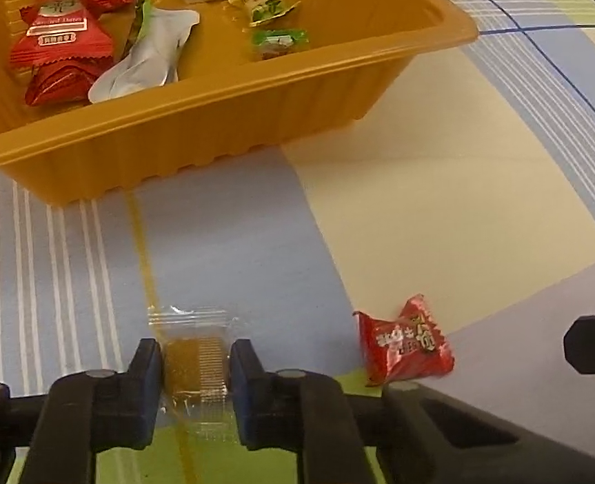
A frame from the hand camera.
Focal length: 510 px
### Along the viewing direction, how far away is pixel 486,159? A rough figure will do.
25 cm.

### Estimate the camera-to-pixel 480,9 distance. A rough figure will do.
34 cm.

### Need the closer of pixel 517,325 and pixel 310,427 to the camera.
Pixel 310,427.

